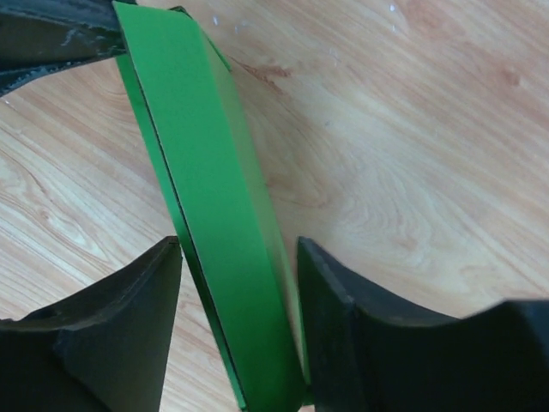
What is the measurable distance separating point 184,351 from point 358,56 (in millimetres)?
183

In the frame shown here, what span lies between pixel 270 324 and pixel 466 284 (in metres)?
0.14

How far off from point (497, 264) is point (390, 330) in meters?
0.17

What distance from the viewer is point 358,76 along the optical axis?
7.08 inches

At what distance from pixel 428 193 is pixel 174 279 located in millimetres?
131

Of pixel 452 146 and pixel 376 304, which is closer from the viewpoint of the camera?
pixel 376 304

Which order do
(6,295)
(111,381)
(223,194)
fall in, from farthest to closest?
1. (6,295)
2. (223,194)
3. (111,381)

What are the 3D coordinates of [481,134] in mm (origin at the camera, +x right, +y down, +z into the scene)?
(98, -34, 185)

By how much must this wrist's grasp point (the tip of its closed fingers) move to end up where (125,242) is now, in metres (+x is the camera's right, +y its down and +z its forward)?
(-0.061, 0.003, 0.048)

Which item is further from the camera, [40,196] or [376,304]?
[40,196]

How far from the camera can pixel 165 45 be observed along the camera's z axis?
0.09 meters

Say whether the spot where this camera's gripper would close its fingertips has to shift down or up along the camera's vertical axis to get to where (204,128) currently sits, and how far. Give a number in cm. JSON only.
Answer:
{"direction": "up", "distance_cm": 3.7}

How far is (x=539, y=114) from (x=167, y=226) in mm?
189

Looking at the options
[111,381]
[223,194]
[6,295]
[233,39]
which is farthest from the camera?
[6,295]

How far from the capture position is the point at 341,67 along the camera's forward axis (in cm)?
17.9

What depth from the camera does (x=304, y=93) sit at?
0.595 feet

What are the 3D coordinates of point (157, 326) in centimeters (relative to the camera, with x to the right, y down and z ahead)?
(-3.5, 3.6, 10.7)

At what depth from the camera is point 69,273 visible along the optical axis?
0.655 feet

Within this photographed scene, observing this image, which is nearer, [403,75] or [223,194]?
[223,194]

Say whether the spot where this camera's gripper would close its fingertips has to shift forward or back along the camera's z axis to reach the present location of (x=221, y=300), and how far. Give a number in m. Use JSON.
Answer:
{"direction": "back", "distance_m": 0.060}

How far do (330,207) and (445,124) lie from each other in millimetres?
67

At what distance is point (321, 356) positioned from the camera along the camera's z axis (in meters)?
0.11

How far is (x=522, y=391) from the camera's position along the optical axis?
37mm

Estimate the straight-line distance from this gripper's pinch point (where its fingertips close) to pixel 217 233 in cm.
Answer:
6.1

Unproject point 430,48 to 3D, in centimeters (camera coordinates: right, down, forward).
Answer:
(7.2, -7.3, 17.8)

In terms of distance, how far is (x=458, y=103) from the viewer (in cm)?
18.2

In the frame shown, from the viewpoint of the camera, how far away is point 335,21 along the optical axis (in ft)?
0.57
